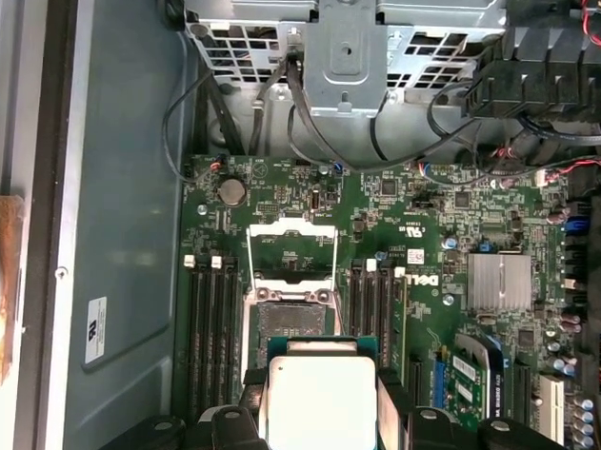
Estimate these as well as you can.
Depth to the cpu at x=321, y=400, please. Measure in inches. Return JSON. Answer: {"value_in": 5.7}
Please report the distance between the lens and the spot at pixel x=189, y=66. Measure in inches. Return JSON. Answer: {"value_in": 11.8}
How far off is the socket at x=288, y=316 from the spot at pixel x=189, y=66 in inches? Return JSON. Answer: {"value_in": 8.4}
